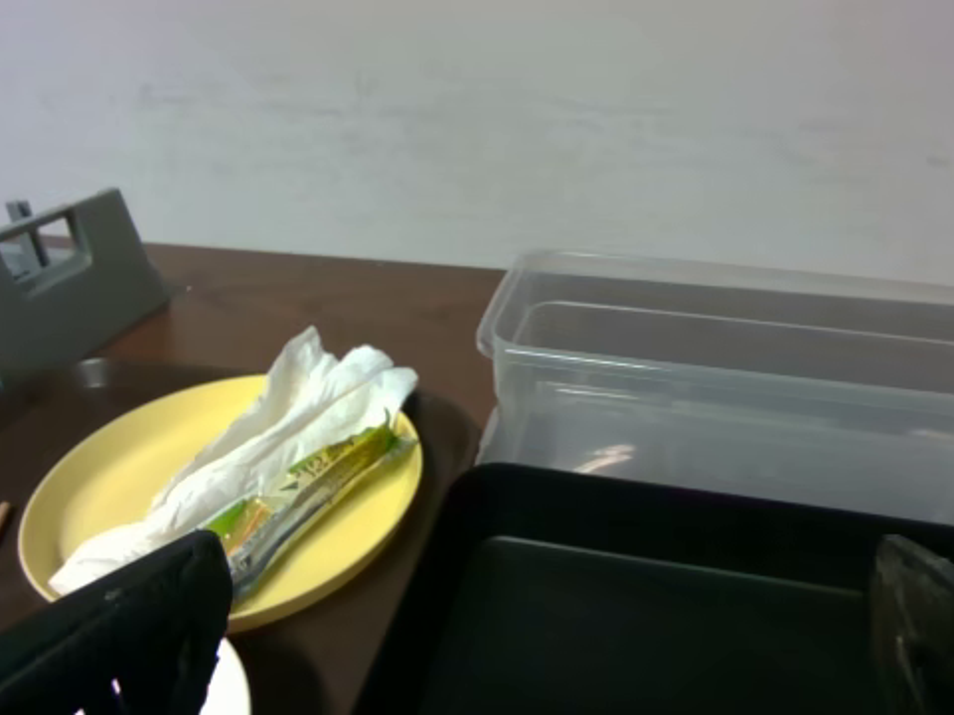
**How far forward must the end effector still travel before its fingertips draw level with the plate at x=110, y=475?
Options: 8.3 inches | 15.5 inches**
8.3 inches

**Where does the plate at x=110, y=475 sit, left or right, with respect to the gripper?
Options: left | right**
left

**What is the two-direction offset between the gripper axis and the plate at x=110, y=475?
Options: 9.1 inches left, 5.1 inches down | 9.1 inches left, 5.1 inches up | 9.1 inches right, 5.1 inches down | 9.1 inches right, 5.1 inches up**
9.1 inches left, 5.1 inches down

